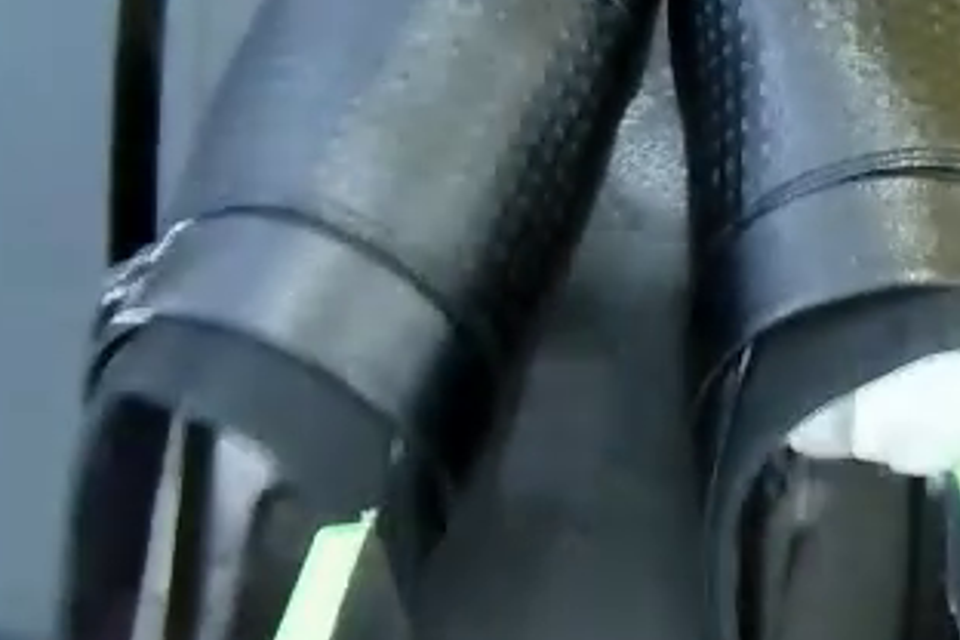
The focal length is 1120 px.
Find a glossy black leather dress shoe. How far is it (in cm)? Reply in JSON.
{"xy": [312, 349], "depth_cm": 17.2}
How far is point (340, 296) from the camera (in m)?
0.178
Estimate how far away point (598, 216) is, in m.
0.268
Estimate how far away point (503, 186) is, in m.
0.204
